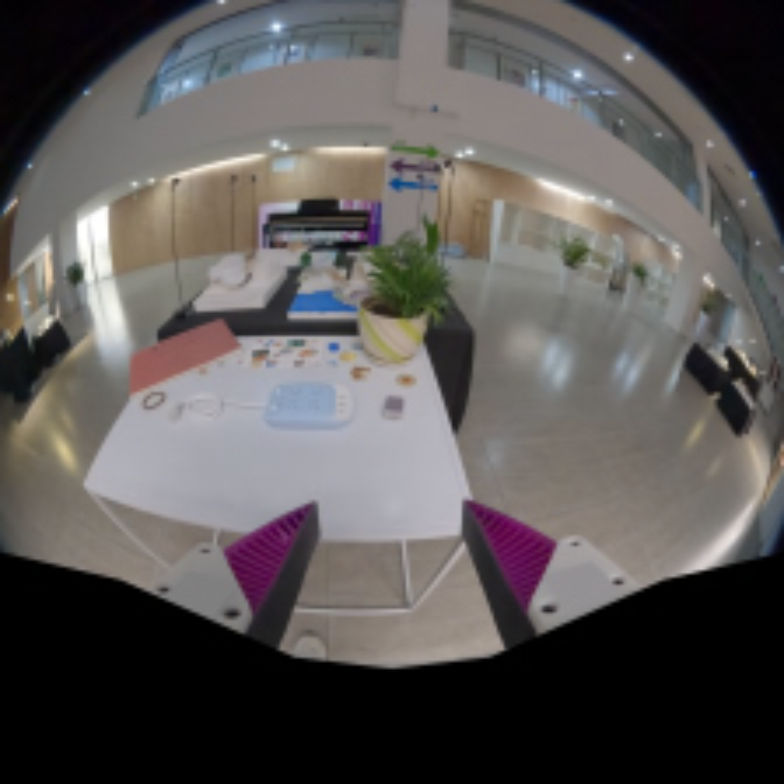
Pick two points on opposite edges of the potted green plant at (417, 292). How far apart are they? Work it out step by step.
Physical span ≈ 17.2 cm
Edge pixels: (374, 285), (446, 297)
Span in the image = √((446 - 374)² + (297 - 285)²) = 73 px
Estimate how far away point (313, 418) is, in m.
0.585
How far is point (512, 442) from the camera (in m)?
1.788
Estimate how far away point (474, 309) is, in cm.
351.1
